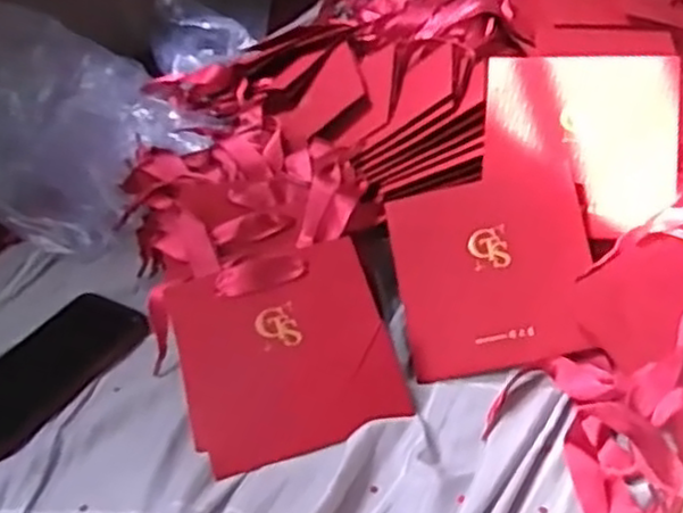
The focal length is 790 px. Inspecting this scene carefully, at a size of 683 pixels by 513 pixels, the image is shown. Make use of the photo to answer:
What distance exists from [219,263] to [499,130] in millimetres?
233

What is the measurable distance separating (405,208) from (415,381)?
131 mm

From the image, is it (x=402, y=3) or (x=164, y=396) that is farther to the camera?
(x=402, y=3)

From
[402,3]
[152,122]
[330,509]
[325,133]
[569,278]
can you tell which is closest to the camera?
[330,509]

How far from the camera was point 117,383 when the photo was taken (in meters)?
0.60

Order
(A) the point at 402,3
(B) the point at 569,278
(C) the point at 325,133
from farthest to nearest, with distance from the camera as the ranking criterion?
(A) the point at 402,3 → (C) the point at 325,133 → (B) the point at 569,278

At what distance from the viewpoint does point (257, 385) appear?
54.4cm

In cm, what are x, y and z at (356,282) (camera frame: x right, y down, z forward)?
(1.1, 1.9, 55.9)

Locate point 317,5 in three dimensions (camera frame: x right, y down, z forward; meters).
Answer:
(-0.030, -0.345, 1.142)

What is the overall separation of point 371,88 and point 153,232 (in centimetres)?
25.1

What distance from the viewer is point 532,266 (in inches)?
22.48

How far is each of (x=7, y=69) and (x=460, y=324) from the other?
1.693 feet

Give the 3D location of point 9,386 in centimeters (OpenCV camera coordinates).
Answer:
(-24.5, 9.8, 60.2)

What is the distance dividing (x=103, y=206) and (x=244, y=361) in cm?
26.5

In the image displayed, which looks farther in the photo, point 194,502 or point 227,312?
point 227,312

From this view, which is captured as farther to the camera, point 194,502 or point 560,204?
point 560,204

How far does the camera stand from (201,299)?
0.56 metres

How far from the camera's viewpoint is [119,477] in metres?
0.53

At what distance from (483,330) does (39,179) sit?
1.452 ft

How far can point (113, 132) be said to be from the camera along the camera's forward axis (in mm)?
795

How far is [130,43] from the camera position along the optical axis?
3.603 feet

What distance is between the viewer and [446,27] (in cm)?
82.3

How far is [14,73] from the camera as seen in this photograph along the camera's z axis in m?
0.81
